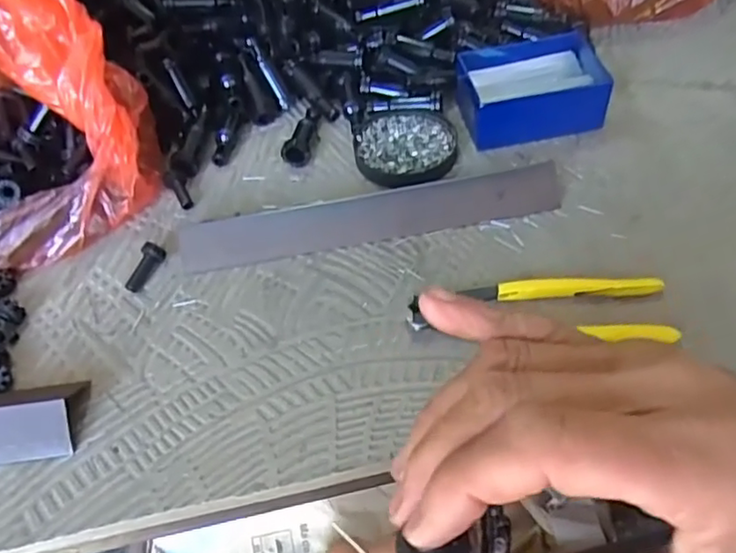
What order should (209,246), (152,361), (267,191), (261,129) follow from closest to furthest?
(152,361)
(209,246)
(267,191)
(261,129)

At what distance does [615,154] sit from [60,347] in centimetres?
44.9

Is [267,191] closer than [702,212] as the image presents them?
No

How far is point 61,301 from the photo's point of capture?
45.0cm

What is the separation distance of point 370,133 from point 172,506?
1.093 ft

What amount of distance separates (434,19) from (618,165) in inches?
8.84

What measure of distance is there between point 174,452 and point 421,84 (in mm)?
368

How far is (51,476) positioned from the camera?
36.5cm

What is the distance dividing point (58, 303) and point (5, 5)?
0.213m

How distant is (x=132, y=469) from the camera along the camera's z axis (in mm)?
363

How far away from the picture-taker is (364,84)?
0.559 meters

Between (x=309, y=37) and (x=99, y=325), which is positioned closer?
(x=99, y=325)

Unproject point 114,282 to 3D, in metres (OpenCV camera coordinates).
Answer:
(-0.190, 0.004, 0.458)

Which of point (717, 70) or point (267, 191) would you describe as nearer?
point (267, 191)

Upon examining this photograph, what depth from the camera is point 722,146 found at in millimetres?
492

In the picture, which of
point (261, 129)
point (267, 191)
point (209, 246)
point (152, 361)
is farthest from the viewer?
point (261, 129)

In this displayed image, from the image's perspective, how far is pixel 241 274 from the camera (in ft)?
1.479

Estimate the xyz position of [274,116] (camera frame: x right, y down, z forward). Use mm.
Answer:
(-87, -149, 568)

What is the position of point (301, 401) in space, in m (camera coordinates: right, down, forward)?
(-0.041, 0.078, 0.380)

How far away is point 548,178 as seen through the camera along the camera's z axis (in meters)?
0.464

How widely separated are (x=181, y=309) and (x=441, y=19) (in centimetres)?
35.4

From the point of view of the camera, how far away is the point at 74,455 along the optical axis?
0.371 m

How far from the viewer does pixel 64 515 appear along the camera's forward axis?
349 mm
